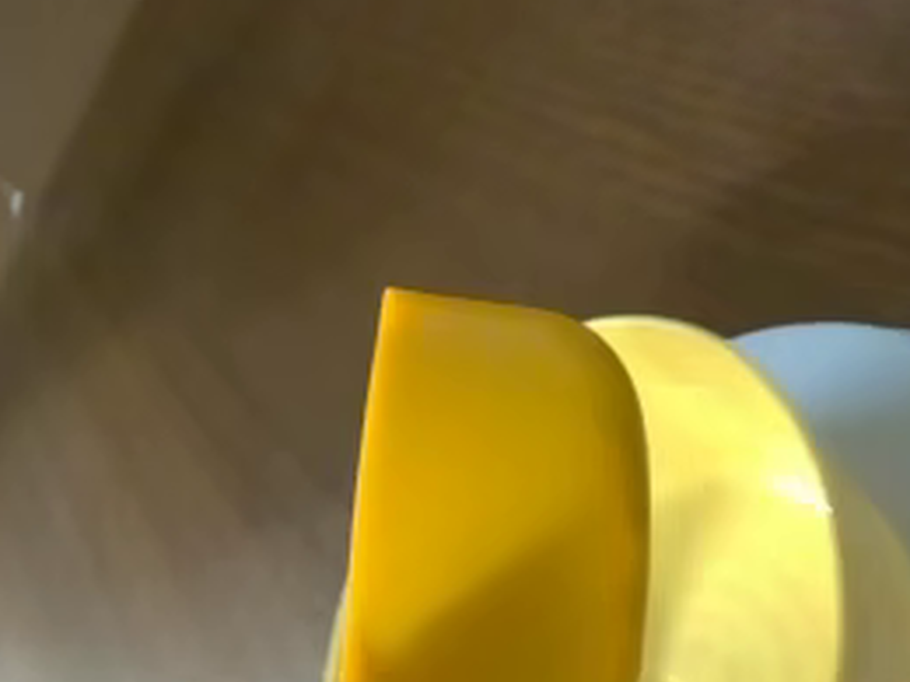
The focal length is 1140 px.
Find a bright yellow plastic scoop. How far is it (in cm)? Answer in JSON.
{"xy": [495, 592], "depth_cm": 10.7}
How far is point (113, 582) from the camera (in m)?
0.55
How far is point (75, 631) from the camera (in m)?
0.57
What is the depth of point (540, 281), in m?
0.37
